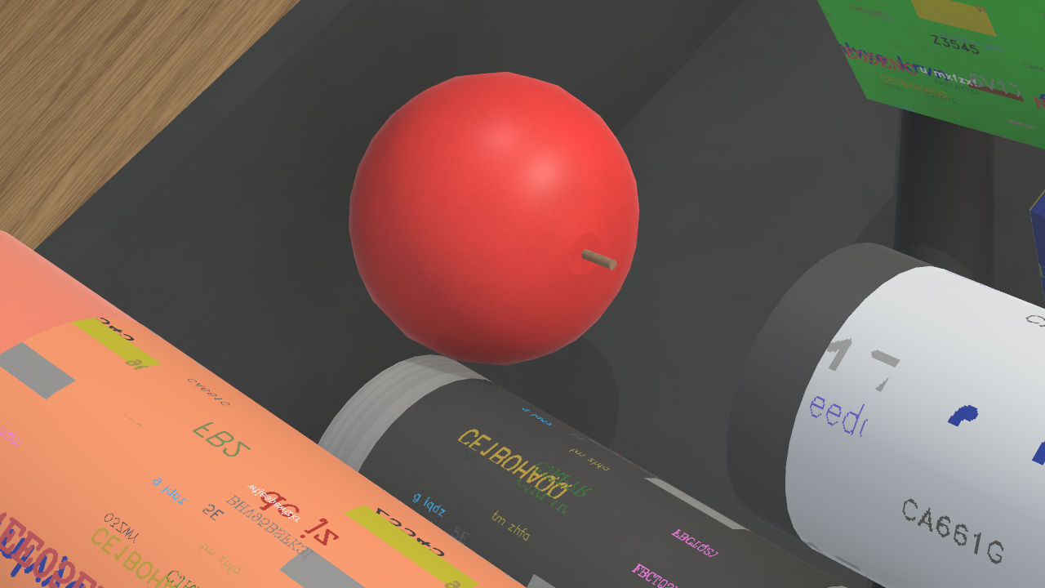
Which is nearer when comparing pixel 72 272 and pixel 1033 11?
pixel 1033 11

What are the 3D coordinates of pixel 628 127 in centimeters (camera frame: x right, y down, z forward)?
(3.3, -5.2, 62.4)

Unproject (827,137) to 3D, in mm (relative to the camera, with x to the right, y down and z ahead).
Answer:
(91, -47, 599)

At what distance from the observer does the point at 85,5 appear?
182.2 centimetres

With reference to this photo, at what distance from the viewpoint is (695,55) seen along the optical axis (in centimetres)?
63.6

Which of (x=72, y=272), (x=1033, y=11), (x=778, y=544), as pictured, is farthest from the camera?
(x=778, y=544)

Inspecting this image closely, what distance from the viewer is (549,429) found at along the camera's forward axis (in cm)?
48.6

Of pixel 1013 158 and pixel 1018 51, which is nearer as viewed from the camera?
pixel 1018 51

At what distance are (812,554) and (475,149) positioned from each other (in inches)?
5.30

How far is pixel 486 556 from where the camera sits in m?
0.46

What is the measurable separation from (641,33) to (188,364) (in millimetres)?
266

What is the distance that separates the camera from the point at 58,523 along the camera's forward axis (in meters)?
0.34

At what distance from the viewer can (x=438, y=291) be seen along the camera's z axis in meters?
0.49

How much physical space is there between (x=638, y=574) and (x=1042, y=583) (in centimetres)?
11.7

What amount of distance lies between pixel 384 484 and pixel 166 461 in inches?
5.32

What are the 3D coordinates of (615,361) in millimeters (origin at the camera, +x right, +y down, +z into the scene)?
(26, 19, 567)

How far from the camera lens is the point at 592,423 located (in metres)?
0.56

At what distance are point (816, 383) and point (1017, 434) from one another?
41 mm

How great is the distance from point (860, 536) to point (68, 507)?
0.477 feet

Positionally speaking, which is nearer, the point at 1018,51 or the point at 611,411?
the point at 1018,51

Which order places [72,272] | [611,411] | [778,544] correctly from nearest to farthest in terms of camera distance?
[72,272]
[778,544]
[611,411]

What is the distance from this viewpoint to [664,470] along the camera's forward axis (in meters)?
0.54

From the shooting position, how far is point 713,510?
470 mm
